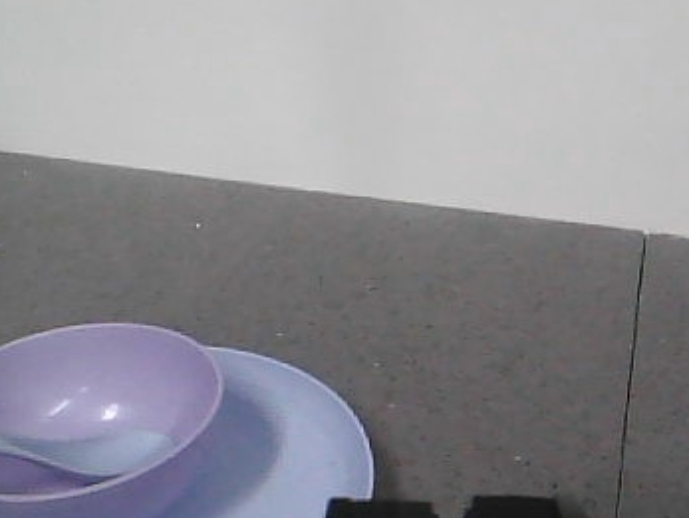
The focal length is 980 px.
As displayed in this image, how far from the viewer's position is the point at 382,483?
0.496 meters

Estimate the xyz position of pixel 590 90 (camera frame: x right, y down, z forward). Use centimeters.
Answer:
(17.8, -12.3, 70.8)

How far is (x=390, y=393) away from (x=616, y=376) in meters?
0.137

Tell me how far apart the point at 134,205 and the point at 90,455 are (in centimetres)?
32.8

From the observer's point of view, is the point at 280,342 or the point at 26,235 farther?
the point at 26,235

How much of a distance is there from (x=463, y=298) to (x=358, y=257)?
0.305 ft

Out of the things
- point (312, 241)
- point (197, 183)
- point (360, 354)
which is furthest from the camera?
point (197, 183)

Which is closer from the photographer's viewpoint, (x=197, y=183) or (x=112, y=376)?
(x=112, y=376)

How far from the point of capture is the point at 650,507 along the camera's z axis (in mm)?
473

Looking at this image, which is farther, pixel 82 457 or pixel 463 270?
pixel 463 270

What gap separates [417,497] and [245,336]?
0.183m

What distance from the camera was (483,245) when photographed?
28.61 inches

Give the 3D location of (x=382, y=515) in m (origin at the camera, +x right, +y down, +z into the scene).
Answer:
(0.004, 0.028, 0.107)

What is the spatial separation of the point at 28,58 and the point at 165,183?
0.150 meters

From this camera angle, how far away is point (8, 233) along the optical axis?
0.758m

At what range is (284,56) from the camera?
77.6 centimetres

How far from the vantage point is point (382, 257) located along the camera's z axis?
0.711 meters

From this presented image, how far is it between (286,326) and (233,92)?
25.0 cm

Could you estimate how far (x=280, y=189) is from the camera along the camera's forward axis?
820 millimetres

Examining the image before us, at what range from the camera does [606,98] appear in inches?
27.83

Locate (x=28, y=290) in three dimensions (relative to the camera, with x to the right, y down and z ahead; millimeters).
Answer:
(-207, 22, 680)

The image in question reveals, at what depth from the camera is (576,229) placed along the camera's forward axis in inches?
29.41

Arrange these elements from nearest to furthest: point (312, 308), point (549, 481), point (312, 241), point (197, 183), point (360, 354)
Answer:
point (549, 481) < point (360, 354) < point (312, 308) < point (312, 241) < point (197, 183)
